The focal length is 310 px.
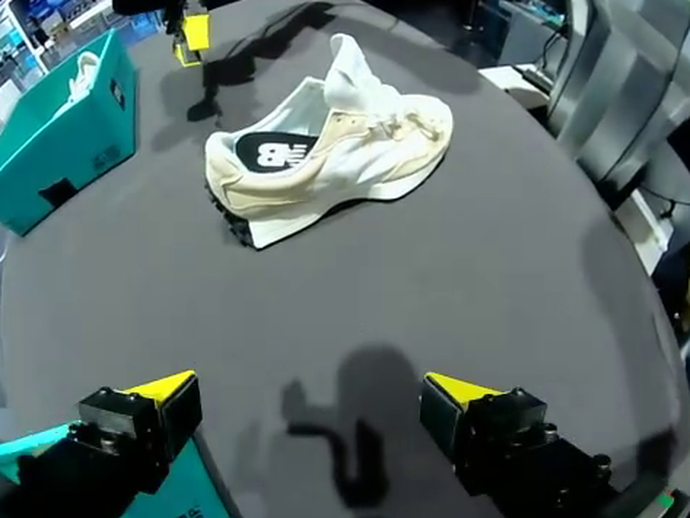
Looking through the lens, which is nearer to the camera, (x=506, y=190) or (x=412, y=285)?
(x=412, y=285)

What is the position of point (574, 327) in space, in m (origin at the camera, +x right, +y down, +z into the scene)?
(0.259, 0.074, 0.271)

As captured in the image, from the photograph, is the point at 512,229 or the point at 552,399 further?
the point at 512,229

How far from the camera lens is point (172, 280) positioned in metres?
0.299

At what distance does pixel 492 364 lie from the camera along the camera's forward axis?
0.857ft

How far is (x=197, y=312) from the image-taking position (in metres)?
0.285

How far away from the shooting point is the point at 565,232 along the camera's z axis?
31.9 centimetres

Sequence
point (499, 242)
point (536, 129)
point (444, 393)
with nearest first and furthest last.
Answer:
point (444, 393)
point (499, 242)
point (536, 129)

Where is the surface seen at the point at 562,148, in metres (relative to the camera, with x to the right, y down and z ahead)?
(0.351, -0.179, 0.382)

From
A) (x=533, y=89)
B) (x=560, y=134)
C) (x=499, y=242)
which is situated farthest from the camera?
(x=533, y=89)

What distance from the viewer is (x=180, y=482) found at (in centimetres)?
16.9

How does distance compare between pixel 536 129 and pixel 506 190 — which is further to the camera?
pixel 536 129

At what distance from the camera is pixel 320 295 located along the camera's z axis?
0.959 feet

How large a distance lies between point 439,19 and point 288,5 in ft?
7.377

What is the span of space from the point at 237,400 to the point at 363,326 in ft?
0.451

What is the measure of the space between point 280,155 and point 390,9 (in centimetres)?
286.1

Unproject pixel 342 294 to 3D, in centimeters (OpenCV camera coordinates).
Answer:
(-0.3, 3.3, 29.3)

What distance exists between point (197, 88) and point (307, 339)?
479 millimetres

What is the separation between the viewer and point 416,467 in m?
0.224

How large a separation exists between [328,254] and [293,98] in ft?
0.520

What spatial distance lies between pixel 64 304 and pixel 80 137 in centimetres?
23.9

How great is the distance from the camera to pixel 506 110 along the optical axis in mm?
411

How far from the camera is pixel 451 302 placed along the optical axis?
11.32 inches
